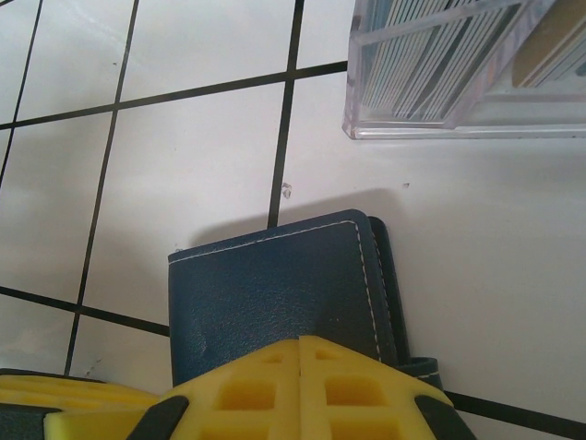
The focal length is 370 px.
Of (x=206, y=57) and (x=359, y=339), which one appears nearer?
(x=359, y=339)

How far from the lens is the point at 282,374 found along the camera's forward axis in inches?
2.78

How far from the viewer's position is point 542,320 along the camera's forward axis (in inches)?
3.44

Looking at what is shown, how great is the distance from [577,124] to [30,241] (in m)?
0.241

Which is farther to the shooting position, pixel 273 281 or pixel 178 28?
pixel 178 28

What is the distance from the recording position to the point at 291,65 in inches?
5.36

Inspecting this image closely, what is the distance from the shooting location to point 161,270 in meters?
0.148

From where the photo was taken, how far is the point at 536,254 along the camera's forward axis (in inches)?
3.56

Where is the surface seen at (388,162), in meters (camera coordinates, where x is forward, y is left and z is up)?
(0.112, -0.030, 0.018)

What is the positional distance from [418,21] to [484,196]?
0.052 metres

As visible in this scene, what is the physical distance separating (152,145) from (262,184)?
6.5 centimetres

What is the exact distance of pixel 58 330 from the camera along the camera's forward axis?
17.2 centimetres

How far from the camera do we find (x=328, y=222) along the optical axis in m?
0.104

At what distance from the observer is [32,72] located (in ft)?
0.755

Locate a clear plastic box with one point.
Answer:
(366, 124)

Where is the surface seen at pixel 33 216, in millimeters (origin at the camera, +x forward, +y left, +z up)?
(200, 144, 2)

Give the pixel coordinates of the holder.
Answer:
(275,283)

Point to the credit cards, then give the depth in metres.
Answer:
(431, 53), 0.073 metres

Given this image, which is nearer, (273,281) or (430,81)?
(430,81)

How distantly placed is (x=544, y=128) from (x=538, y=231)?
27 mm
